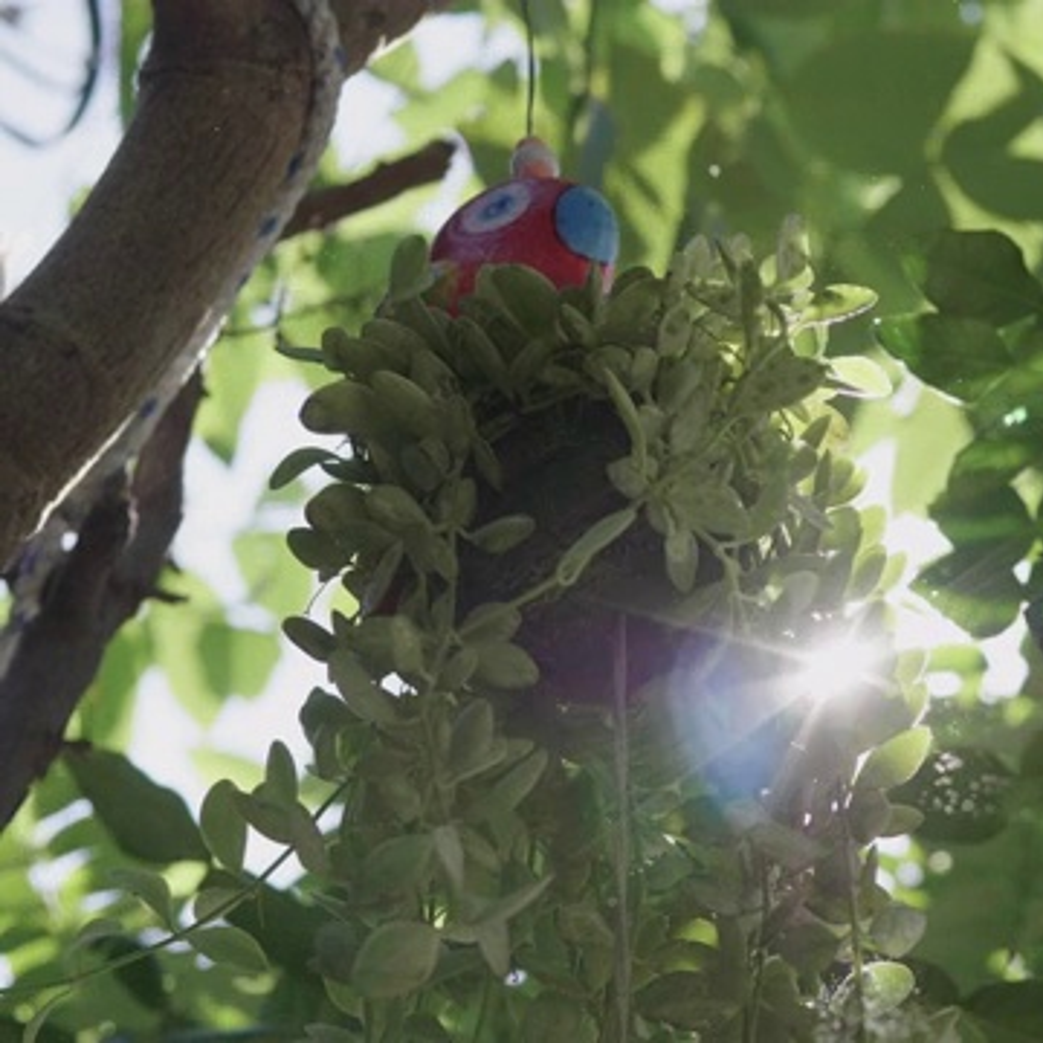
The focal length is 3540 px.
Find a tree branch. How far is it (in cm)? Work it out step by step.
Location: (372, 189)
Edges: (285, 227), (456, 149)
Apparent size = sqrt((456 - 285)^2 + (227 - 149)^2) = 188 px
Physical size: about 7.4 cm
Depth = focal length * physical size / apparent size = 3540 * 7.4 / 188 = 139.3 cm
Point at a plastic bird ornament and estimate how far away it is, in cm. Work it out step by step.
Location: (528, 230)
Edges: (433, 253), (609, 210)
Apparent size = sqrt((609 - 433)^2 + (253 - 210)^2) = 181 px
Physical size: about 5.8 cm
Depth = focal length * physical size / apparent size = 3540 * 5.8 / 181 = 113.4 cm
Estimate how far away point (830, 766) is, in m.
1.07
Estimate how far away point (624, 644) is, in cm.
106.7
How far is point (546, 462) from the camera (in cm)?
108.9
